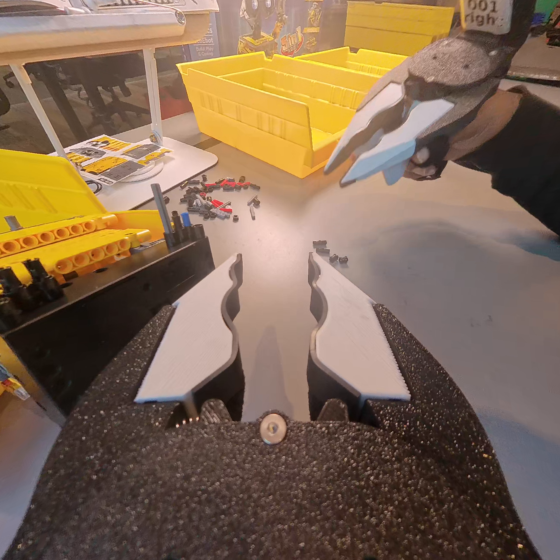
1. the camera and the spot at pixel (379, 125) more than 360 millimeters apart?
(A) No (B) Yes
(A) No
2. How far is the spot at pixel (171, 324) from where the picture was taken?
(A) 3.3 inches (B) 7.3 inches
(A) 3.3 inches
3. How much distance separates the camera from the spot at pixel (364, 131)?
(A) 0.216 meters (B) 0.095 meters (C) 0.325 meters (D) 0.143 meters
(A) 0.216 meters
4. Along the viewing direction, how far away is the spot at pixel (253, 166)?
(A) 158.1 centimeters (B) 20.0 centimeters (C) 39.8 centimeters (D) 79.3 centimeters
(C) 39.8 centimeters
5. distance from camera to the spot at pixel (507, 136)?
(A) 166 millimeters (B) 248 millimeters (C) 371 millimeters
(B) 248 millimeters
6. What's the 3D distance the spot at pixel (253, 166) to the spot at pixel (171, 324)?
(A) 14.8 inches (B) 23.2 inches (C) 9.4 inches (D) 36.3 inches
(A) 14.8 inches
